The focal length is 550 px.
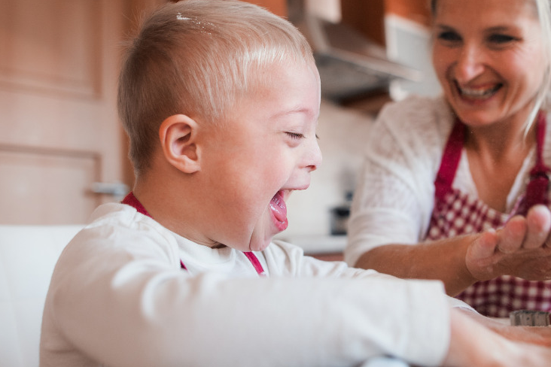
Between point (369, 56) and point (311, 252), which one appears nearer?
point (311, 252)

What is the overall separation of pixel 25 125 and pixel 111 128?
0.38 metres

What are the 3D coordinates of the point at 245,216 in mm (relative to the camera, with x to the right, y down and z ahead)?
(-39, 43, 724)

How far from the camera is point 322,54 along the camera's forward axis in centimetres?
269

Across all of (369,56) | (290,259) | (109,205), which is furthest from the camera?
(369,56)

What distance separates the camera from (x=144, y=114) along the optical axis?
77 centimetres

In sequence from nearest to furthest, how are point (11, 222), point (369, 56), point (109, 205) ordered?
point (109, 205)
point (11, 222)
point (369, 56)

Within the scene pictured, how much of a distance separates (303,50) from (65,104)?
2.04 metres

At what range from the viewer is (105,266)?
0.47 meters

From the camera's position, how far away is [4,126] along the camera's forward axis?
242cm

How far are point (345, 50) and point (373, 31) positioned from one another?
83 cm

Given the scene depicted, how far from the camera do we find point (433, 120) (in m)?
1.25

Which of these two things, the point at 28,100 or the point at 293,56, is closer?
the point at 293,56

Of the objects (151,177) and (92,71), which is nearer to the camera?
(151,177)

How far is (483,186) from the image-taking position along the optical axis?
3.80ft

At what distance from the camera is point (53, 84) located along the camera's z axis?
256 centimetres

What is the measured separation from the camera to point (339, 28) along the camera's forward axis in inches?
118

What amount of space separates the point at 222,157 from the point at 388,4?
3058 mm

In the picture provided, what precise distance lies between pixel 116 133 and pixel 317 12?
1299mm

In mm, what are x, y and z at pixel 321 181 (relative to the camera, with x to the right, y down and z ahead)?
(286, -12, 3330)

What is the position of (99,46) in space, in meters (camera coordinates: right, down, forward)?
(-0.85, -0.67, 2.72)

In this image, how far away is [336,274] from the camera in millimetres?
764

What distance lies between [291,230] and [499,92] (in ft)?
6.71
